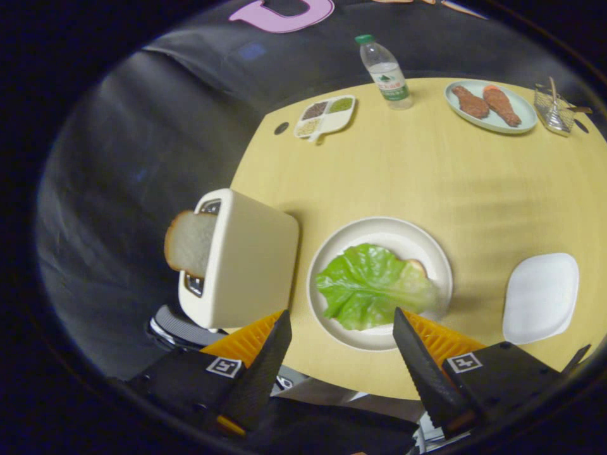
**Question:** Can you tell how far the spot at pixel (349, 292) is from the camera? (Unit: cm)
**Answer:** ~27.9 cm

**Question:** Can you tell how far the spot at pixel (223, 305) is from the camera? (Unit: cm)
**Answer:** ~24.2 cm

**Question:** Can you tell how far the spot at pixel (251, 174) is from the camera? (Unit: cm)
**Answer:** ~58.1 cm

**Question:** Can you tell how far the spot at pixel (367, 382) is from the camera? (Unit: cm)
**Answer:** ~23.2 cm

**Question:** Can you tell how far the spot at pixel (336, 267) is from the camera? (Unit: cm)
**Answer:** ~30.4 cm

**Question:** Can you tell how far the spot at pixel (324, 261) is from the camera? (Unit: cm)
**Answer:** ~32.2 cm

